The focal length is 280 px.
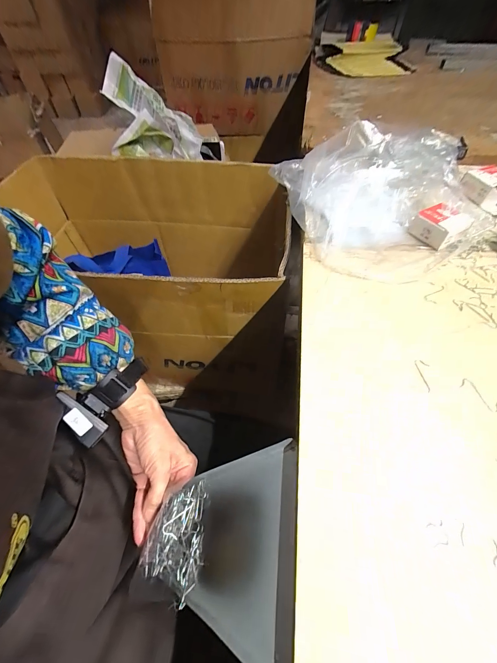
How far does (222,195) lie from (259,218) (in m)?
0.102

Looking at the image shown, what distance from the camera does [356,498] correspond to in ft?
0.739

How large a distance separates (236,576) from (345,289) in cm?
30.5

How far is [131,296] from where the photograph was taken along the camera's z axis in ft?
1.493

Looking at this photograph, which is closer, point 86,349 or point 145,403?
point 86,349

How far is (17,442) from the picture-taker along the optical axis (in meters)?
0.228

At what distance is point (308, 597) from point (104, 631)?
10.52 inches

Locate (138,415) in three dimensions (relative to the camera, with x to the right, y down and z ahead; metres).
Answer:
(-0.126, 0.097, 0.321)

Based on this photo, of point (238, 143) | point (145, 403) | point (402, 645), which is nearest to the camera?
point (402, 645)

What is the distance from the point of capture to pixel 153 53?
2017 mm

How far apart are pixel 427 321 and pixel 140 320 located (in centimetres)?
44.6

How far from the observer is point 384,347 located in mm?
291

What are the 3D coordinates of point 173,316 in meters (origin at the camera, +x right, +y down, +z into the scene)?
(-0.133, -0.027, 0.495)

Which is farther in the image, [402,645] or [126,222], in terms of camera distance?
[126,222]

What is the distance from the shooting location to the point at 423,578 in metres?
0.191

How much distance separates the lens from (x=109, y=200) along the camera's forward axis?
0.694 m

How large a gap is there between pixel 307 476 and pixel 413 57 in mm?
1297

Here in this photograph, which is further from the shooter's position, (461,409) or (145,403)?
(145,403)

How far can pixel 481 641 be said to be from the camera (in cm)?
17.1

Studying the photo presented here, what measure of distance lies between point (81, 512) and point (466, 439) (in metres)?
0.366

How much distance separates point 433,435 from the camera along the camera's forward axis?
242 millimetres

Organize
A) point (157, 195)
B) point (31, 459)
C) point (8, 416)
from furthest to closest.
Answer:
1. point (157, 195)
2. point (31, 459)
3. point (8, 416)

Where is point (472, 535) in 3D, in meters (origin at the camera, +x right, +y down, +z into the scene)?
(0.161, 0.146, 0.201)
